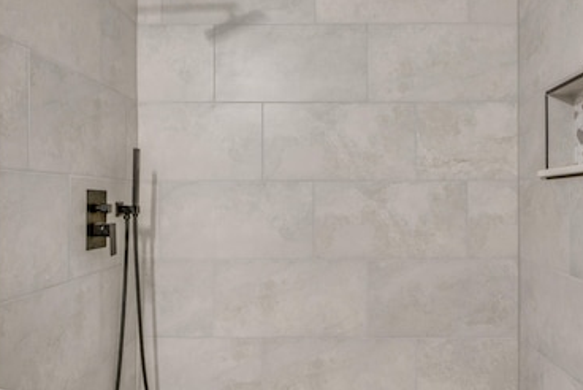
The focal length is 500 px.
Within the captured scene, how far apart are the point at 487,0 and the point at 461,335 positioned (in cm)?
125

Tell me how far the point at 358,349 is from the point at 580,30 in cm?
128

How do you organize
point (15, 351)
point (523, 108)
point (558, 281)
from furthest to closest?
point (523, 108)
point (558, 281)
point (15, 351)

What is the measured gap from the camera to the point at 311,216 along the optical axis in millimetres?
1852

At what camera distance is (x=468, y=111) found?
180 cm

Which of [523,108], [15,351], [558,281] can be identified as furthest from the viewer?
[523,108]

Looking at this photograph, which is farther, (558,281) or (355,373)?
(355,373)

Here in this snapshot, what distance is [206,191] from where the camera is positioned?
1.89 meters

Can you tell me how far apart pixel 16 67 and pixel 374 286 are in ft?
4.25

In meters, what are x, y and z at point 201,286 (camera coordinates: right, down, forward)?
(-0.33, 0.34, 1.88)

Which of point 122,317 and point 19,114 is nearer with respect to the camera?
point 19,114

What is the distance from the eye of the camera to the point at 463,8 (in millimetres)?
1804

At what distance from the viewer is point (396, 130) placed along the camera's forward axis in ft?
5.99

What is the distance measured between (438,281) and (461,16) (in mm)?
995

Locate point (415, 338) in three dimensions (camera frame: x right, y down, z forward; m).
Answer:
(0.47, 0.54, 1.82)

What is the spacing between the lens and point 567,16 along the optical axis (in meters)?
1.36

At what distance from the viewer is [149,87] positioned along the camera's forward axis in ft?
6.25

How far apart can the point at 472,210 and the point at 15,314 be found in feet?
4.78

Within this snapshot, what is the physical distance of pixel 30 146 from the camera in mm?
1233

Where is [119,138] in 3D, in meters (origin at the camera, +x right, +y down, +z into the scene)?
(-0.58, -0.19, 1.75)

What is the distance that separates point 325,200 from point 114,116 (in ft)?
2.55

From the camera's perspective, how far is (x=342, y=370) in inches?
72.3

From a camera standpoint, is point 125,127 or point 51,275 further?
point 125,127
